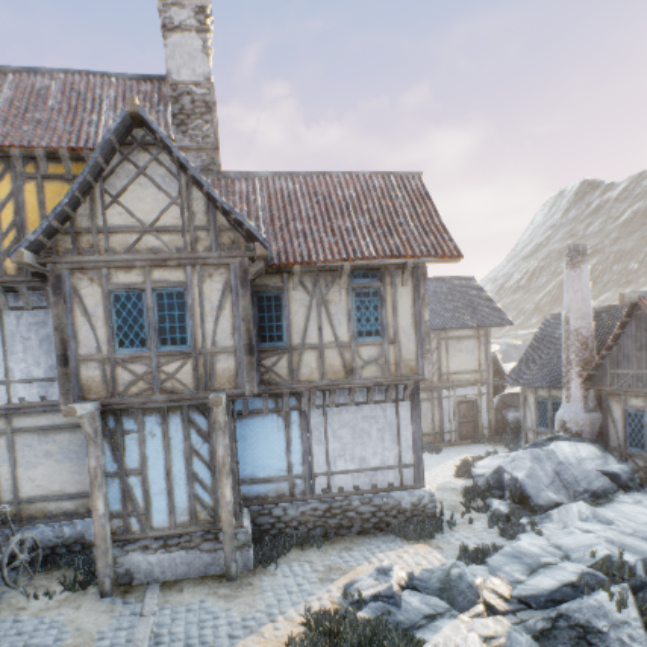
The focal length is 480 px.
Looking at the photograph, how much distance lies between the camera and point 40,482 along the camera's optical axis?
1170cm

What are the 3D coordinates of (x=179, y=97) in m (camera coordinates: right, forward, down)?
(-3.96, 14.15, -6.05)

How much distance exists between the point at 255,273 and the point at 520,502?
31.4 feet

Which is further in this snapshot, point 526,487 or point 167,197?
point 526,487

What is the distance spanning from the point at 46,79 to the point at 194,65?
156 inches

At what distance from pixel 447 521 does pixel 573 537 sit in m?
2.97

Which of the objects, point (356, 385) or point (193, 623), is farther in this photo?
point (356, 385)

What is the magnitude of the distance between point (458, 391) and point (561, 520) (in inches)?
501

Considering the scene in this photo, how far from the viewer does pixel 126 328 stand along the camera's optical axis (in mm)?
10309

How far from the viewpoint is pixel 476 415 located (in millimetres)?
24551

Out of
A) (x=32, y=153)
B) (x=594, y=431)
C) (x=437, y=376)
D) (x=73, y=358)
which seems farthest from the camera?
(x=437, y=376)

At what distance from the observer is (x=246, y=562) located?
34.1ft

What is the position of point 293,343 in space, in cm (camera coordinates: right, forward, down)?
(-76, 1203, 55)

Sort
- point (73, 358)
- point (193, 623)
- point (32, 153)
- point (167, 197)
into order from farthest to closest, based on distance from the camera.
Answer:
1. point (32, 153)
2. point (167, 197)
3. point (73, 358)
4. point (193, 623)

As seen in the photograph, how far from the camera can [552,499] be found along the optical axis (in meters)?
12.7

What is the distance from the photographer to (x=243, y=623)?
8.12 metres

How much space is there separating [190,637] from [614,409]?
1487cm

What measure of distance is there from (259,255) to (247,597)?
276 inches

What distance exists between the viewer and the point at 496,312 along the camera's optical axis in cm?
2542

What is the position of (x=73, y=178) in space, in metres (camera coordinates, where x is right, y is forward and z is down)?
(-6.00, 12.08, -3.39)

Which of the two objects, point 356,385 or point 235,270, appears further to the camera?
point 356,385

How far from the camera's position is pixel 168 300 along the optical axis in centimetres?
1050

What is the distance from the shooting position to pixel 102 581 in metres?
9.41
